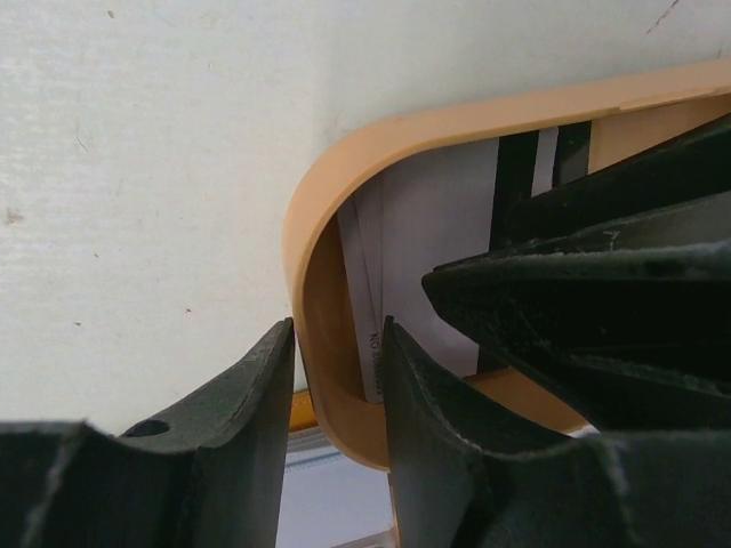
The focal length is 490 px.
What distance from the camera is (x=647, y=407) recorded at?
3.77 inches

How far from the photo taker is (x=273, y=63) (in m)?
0.13

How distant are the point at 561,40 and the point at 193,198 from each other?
119 mm

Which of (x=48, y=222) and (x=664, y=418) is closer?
(x=664, y=418)

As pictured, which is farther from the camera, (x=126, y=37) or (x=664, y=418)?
(x=126, y=37)

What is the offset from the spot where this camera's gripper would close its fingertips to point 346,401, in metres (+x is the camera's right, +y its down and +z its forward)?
(0.003, 0.024, 0.009)

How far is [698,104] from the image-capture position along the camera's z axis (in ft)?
0.54

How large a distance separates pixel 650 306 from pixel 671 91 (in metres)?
0.07

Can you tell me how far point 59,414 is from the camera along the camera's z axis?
0.16m

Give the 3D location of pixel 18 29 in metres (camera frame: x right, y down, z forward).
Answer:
(-0.083, -0.059, 0.113)

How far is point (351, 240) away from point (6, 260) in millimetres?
98

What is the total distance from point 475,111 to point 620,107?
0.115 ft

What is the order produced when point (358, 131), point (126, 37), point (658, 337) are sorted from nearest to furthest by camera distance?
point (658, 337), point (126, 37), point (358, 131)

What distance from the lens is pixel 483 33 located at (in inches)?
5.64

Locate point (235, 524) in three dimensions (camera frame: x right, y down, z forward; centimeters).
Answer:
(-1.9, 3.6, 6.9)

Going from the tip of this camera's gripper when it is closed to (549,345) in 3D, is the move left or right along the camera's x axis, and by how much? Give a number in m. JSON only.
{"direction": "right", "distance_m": 0.049}

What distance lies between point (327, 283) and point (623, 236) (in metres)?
0.08

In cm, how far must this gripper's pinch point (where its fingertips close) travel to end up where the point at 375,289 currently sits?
1.7

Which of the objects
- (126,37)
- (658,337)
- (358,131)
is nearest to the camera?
(658,337)

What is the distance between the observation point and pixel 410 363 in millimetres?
106

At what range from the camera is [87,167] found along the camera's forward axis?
0.13 m

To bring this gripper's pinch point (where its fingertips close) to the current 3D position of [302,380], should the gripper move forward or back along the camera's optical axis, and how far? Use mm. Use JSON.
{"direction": "forward", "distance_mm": 24}

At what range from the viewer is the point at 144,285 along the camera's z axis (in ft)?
0.48

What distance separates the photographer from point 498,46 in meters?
0.15

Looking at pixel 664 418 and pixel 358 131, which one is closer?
pixel 664 418

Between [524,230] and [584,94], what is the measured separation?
0.133 feet

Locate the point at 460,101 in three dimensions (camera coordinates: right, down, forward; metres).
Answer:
(0.029, -0.052, 0.150)
